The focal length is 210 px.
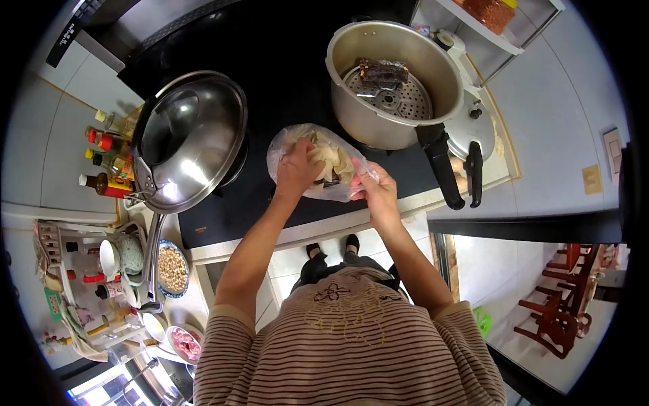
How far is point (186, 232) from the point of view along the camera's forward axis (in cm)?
49.3

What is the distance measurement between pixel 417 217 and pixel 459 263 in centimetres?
47.4

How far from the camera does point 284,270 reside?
1238 millimetres

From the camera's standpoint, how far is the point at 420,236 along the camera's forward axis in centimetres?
123.7

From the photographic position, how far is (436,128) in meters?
0.285

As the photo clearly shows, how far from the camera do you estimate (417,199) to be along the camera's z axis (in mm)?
493

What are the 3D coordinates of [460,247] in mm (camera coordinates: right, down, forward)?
(975, 352, 1146)

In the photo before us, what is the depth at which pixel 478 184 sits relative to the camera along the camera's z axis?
452mm

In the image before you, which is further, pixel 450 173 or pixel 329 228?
pixel 329 228

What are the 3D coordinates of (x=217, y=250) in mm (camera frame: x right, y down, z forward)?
(-269, 148, 497)

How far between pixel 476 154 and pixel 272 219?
564 mm

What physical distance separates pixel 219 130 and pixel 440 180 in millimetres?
400

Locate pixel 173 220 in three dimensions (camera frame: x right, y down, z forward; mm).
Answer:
(-444, 76, 526)

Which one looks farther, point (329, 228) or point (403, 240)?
point (329, 228)

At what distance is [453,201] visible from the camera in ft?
0.920

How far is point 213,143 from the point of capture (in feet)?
1.154

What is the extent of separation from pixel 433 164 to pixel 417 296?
230 millimetres

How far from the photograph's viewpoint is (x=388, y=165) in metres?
0.501

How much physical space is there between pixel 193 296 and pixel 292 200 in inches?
17.81

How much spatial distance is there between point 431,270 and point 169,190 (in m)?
0.518
